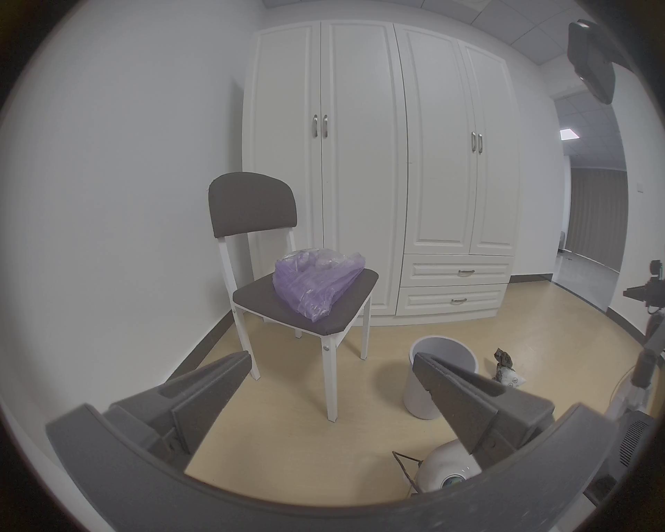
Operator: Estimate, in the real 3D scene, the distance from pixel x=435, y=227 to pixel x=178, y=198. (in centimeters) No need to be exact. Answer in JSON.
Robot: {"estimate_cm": 122}
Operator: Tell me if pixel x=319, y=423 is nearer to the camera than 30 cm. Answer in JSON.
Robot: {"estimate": false}
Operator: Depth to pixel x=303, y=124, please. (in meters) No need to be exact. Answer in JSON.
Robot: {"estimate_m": 0.68}
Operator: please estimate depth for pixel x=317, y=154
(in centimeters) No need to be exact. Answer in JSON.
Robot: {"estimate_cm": 73}
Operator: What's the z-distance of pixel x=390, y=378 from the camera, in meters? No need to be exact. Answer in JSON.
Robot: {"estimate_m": 0.67}
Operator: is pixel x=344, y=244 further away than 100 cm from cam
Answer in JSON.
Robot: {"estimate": false}
